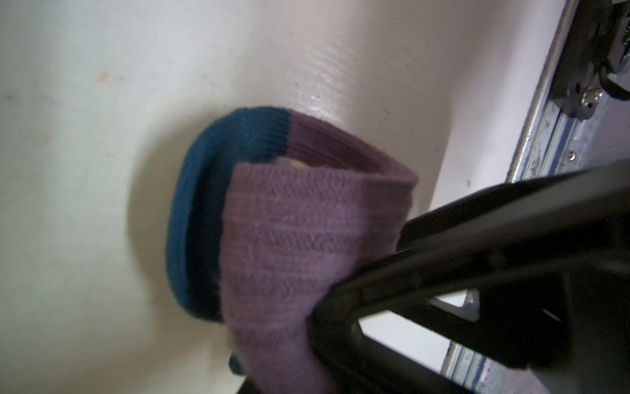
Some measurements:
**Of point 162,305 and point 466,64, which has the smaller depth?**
point 162,305

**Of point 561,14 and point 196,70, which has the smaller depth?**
point 196,70

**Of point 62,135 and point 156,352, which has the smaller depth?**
point 62,135

